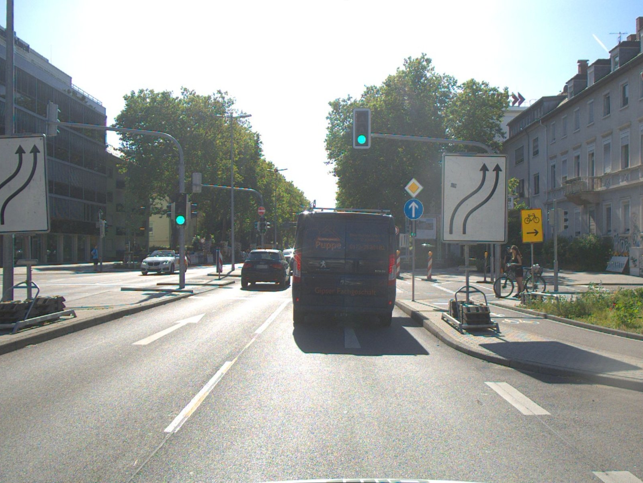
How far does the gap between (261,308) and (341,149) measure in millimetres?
49583

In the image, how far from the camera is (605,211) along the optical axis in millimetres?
41174

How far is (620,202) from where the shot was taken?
127 feet

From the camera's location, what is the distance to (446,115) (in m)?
67.6

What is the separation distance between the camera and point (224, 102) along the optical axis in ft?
241

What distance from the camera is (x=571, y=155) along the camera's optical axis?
46876mm

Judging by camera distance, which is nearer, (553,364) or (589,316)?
(553,364)

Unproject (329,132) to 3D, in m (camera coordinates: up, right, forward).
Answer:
(10.55, 0.81, 65.94)

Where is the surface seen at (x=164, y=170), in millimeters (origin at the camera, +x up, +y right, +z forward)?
(7181, -16534, 69093)

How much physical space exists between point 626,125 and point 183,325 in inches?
1319

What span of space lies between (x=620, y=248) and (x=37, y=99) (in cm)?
4932

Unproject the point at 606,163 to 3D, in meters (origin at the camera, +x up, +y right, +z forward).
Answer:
(4.73, 18.19, 40.87)

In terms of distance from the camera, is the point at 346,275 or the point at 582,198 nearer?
the point at 346,275

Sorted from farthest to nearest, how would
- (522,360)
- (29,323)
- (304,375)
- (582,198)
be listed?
1. (582,198)
2. (29,323)
3. (522,360)
4. (304,375)

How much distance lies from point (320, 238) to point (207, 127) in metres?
60.5

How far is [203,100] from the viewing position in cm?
7411

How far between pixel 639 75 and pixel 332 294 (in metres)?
6.76

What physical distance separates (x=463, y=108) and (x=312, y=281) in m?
57.9

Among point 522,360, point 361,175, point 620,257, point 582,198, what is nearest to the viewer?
point 522,360

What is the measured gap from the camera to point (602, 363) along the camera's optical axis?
25.8 feet

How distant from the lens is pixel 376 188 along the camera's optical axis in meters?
63.4

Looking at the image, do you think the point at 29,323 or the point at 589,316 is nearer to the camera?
the point at 29,323

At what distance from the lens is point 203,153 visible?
69913mm
